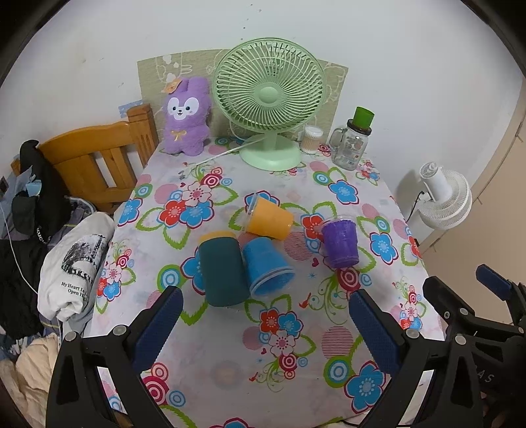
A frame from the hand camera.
What's the end-to-end length of the teal cup located at (222, 271)?
A: 10.6 cm
B: 5.4 cm
=> A
How wide should I open the fingers to get around the teal cup located at (222, 271)?
A: 6.7 cm
B: 10.3 cm
C: 2.9 cm
D: 4.4 cm
=> A
Find the depth of the teal cup located at (222, 271).
A: 14.5 cm
B: 28.0 cm
=> B
